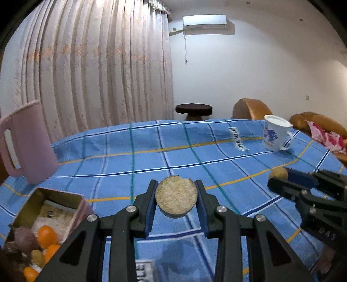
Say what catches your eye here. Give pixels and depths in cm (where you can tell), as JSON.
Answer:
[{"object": "dark rind", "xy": [176, 199], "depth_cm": 9.7}, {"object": "blue checked tablecloth", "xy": [152, 160], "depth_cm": 32.0}, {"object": "pink tin", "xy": [52, 195]}, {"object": "pink jug", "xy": [26, 140]}]

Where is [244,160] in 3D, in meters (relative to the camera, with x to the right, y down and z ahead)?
(0.177, 0.028, 0.306)

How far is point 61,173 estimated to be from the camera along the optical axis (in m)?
0.263

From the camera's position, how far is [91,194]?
0.692 feet

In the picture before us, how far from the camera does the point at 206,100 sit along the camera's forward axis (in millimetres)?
2416

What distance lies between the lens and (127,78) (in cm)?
127.3

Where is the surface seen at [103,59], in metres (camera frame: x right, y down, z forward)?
(-0.680, -0.872, 0.927)

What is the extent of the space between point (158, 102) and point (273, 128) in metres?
1.979

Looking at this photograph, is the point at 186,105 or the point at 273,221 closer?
the point at 273,221

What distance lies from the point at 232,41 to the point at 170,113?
1902 millimetres

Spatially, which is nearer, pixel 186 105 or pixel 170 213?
pixel 170 213

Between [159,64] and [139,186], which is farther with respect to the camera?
[159,64]

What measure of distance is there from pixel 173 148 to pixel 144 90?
1585mm

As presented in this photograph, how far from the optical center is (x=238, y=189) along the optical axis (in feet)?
0.721

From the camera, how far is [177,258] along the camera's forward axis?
11.9 cm

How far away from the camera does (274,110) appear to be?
198.0cm

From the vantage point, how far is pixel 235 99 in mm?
2212

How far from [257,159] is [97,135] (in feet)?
1.518
